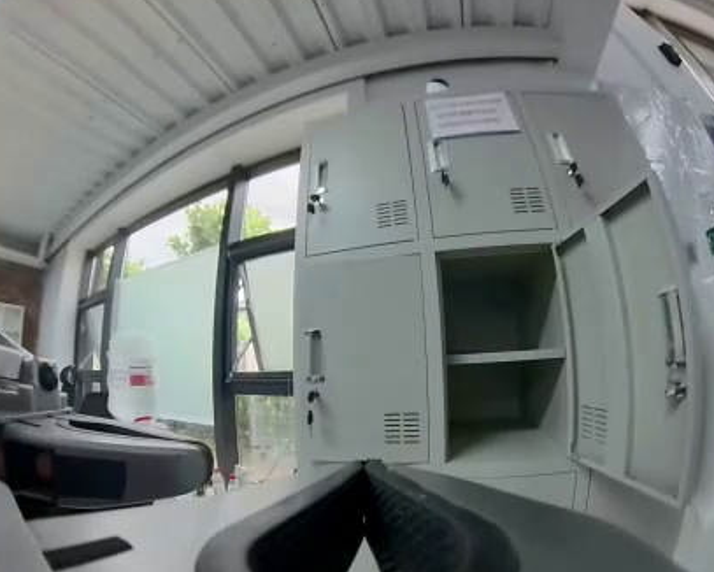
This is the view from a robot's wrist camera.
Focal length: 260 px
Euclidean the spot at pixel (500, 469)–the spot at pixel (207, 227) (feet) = 7.1
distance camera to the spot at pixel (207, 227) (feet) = 6.1
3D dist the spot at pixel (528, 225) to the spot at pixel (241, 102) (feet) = 5.9
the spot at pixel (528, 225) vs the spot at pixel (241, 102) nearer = spot at pixel (528, 225)
